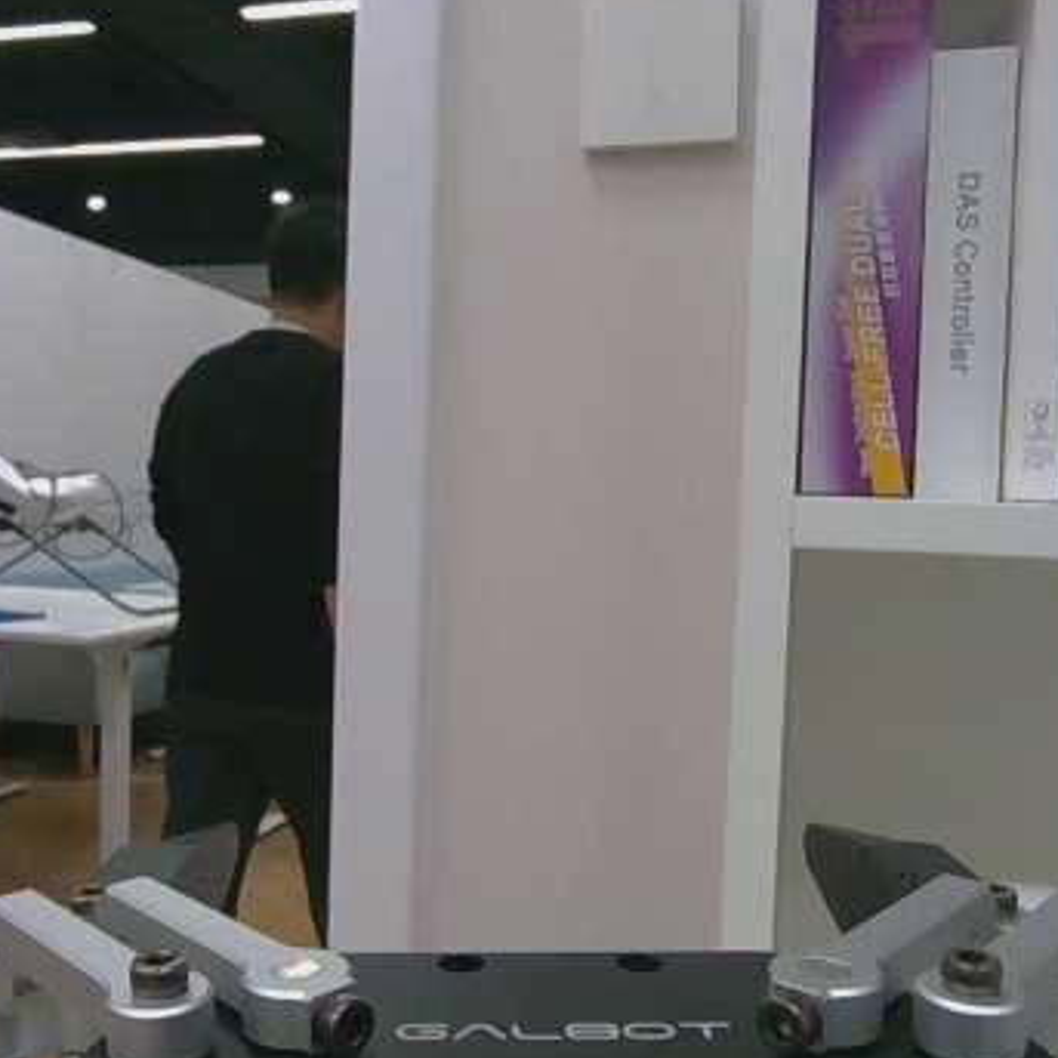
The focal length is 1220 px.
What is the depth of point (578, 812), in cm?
70.1
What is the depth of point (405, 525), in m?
0.709
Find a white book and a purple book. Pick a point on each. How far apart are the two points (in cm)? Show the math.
White book: at (973, 81), depth ~ 45.2 cm
Purple book: at (877, 10), depth ~ 46.0 cm
Gap across the image ~ 4.5 cm
Depth gap = 46.0 - 45.2 = 0.8 cm
Straight-line distance = sqrt(gap across the image**2 + depth gap**2) = sqrt(4.5**2 + 0.8**2) = 4.6 cm
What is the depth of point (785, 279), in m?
0.416
